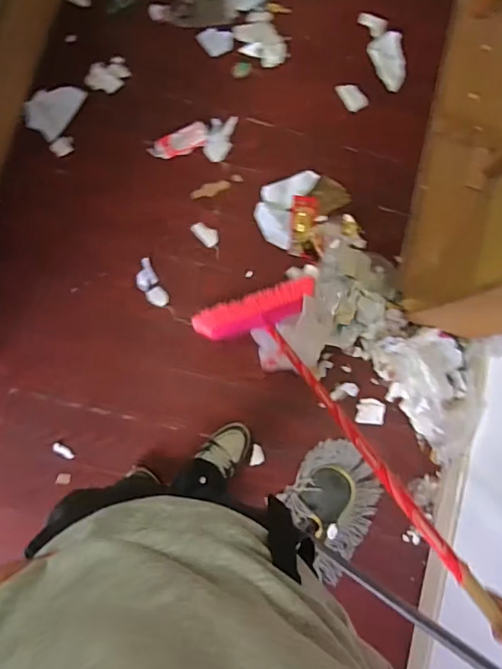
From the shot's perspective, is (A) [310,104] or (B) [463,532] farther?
(A) [310,104]

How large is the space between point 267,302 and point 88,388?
52.4 centimetres

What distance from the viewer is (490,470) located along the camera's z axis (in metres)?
1.194

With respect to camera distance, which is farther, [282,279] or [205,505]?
[282,279]

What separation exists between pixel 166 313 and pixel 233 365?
22.6 centimetres

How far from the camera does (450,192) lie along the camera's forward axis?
4.634 feet

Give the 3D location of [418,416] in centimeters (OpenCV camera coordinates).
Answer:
(45.2, 22.2, 135.1)

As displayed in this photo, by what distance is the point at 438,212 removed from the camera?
4.660ft

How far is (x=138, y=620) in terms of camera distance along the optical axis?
295 millimetres

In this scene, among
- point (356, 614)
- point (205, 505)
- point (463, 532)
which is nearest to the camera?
point (205, 505)

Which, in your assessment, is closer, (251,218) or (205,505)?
(205,505)

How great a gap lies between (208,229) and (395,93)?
69.1 cm

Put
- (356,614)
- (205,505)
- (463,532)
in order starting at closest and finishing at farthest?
(205,505) < (463,532) < (356,614)

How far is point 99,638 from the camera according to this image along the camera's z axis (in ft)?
0.927

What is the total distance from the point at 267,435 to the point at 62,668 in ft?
3.571

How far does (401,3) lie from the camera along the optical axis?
1.577 m

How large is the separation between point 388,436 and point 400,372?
0.181 m

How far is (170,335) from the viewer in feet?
4.336

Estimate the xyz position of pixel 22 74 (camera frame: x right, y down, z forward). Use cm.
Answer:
(-59.8, -68.1, 131.0)

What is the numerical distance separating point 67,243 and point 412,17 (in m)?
1.269

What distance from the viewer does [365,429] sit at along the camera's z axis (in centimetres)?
140.2

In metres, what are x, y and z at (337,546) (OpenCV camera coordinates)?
(0.229, 0.560, 1.323)

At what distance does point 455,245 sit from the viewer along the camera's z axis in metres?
1.413
